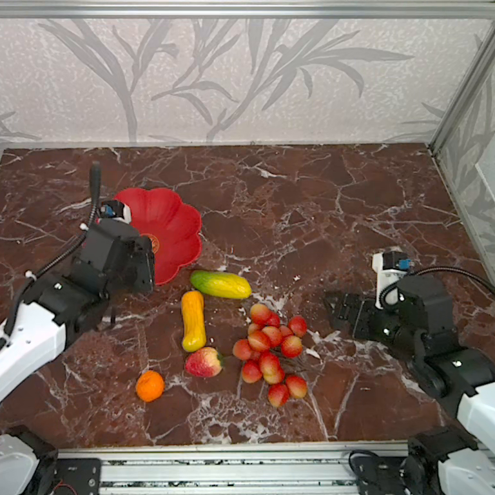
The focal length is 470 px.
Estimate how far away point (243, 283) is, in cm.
94.7
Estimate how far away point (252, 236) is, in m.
1.06
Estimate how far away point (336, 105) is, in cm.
119.5
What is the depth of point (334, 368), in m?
0.88
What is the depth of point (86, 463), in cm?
76.5
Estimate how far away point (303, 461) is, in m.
0.79
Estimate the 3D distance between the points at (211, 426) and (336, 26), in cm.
84.0
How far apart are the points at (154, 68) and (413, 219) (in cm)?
69.7
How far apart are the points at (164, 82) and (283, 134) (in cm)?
35.4
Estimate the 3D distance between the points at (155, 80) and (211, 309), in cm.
54.7
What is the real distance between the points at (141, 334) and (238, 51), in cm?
64.3
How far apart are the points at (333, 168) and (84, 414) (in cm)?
79.6
